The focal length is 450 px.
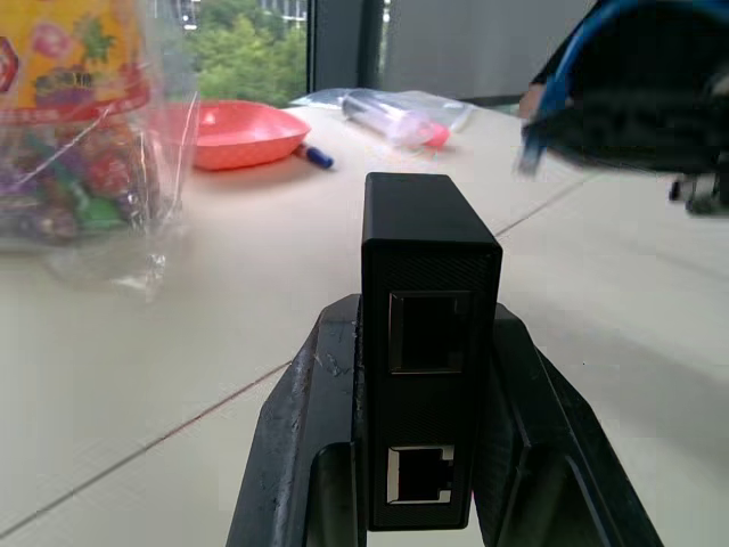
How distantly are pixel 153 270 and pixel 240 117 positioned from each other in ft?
1.076

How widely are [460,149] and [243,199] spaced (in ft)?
1.081

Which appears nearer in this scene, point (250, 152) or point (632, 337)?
point (632, 337)

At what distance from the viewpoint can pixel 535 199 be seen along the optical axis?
0.491 m

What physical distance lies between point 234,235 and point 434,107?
1.624 ft

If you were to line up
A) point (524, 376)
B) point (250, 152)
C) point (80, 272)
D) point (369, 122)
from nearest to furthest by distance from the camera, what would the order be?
point (524, 376) → point (80, 272) → point (250, 152) → point (369, 122)

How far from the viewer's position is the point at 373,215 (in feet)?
0.254

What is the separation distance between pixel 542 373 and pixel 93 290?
293 millimetres

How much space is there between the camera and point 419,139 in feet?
1.954

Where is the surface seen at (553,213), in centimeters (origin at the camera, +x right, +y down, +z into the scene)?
(19.6, -6.4, 46.5)

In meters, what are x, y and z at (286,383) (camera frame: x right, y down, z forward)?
(-0.012, 0.017, 0.072)

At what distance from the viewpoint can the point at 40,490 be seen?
18.1cm

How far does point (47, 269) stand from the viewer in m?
0.293

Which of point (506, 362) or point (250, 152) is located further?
point (250, 152)

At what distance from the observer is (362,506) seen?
0.064m

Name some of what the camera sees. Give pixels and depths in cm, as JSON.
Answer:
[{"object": "small matte-black box", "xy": [428, 341], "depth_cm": 7.0}]

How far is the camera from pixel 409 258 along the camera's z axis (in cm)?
6.7

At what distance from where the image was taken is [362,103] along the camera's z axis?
2.149 ft
